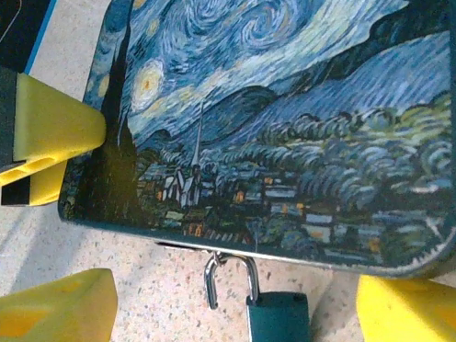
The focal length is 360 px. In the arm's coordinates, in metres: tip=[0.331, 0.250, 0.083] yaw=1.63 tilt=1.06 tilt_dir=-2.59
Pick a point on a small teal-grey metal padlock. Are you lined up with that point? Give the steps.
Small teal-grey metal padlock: pixel (278, 325)
Where the gripper would land if it went straight down: (235, 286)
Error right in the image ≈ -0.023 m (measured parallel to the ground, though from here the point appears right of the landing spot)
Error up in the image ≈ -0.012 m
Image right, in the arm's axes = (cos(yaw), sin(yaw)) = (cos(1.63), sin(1.63)) = (-0.059, 0.998)
Image up, in the arm's axes = (-sin(yaw), cos(yaw)) = (-0.998, -0.059)
Move = error right * image right + error up * image up = -0.023 * (-0.059, 0.998) + (-0.012) * (-0.998, -0.059) = (0.013, -0.022) m
Target = tip + move = (0.331, 0.250) + (0.013, -0.022) = (0.344, 0.228) m
Length of the move = sqrt(0.013^2 + (-0.022)^2) = 0.026 m
Lined up (within 0.02 m)? 0.026 >= 0.02, so no
